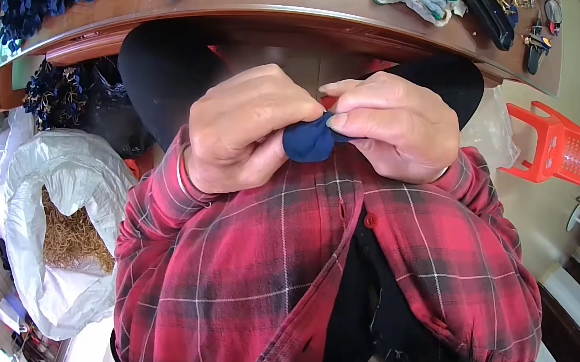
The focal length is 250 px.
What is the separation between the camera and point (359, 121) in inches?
5.25

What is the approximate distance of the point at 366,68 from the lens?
0.732 metres

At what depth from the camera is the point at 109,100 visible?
1.926 ft

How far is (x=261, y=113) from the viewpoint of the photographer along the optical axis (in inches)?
5.19

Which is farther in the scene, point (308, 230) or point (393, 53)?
point (393, 53)

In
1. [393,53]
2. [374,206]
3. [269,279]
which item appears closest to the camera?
[269,279]

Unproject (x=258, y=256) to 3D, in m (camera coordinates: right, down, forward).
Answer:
(-0.021, 0.049, 0.156)

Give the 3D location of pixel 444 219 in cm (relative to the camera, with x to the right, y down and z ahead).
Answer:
(11.4, 3.1, 15.9)

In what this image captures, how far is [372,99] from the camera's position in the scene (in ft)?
0.429

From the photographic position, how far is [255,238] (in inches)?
6.42

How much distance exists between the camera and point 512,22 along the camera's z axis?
0.221 metres

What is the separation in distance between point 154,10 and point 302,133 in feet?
0.808

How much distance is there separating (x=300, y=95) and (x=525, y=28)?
20.21 inches

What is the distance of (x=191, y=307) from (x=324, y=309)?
0.304ft

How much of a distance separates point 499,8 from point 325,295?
1.425 ft

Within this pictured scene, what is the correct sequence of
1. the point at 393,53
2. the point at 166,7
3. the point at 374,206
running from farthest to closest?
the point at 393,53, the point at 166,7, the point at 374,206

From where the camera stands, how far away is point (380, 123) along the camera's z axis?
0.410ft

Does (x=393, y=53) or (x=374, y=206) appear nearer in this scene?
(x=374, y=206)

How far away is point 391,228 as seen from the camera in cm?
16.3

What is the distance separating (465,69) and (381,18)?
0.804ft

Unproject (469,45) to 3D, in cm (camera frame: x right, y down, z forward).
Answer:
(26.4, -20.0, 25.7)

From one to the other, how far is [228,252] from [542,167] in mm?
1275
